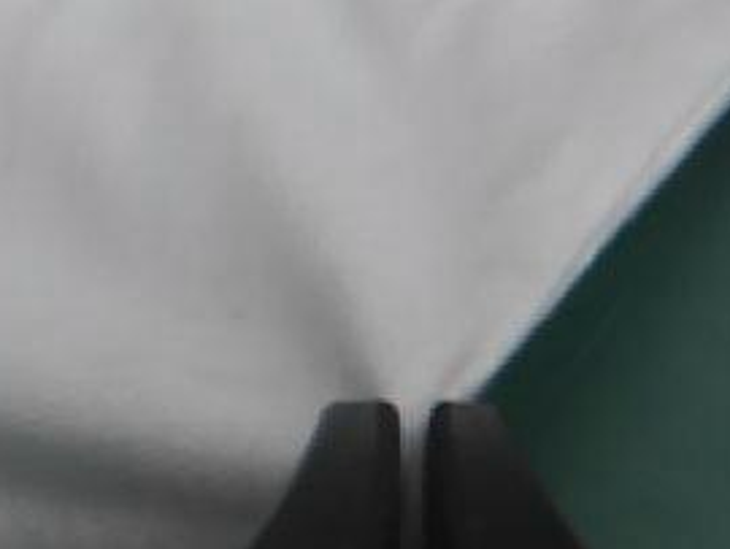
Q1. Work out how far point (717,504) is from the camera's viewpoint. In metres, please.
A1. 0.29 m

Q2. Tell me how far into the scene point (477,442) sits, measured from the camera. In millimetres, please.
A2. 110 mm

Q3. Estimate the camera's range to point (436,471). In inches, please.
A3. 4 in

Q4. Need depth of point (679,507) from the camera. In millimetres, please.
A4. 290 mm

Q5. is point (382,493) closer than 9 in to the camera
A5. Yes

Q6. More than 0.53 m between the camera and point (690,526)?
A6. No

